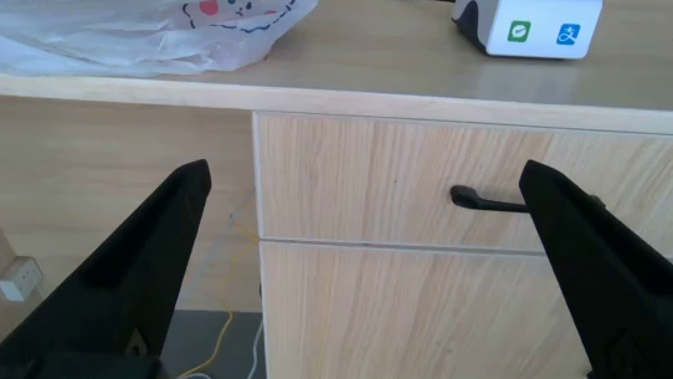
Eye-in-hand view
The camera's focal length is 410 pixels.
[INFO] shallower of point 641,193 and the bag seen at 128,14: The bag seen at 128,14
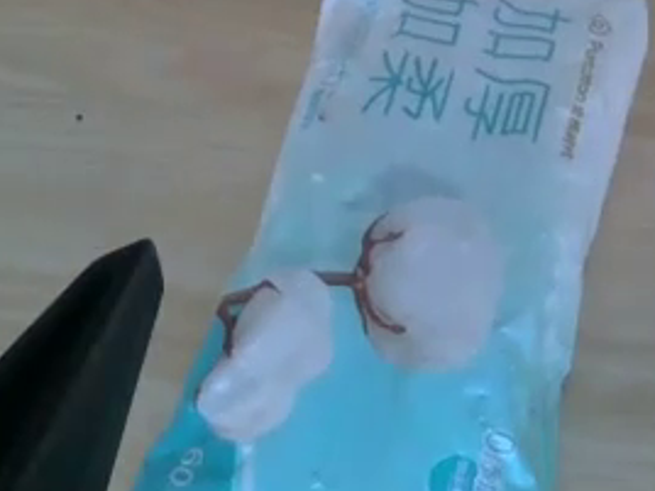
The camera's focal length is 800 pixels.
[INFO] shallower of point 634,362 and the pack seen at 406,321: The pack seen at 406,321
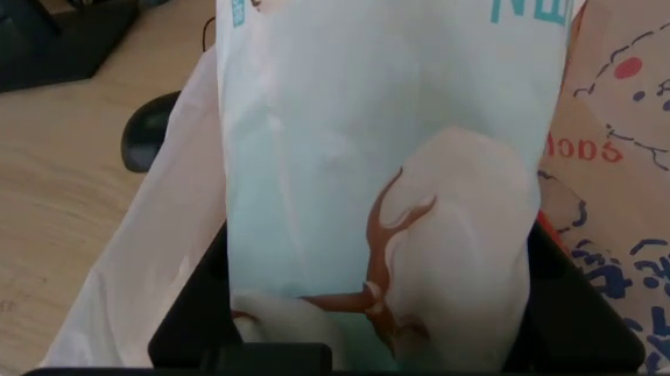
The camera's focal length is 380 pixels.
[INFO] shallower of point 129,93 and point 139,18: Point 129,93
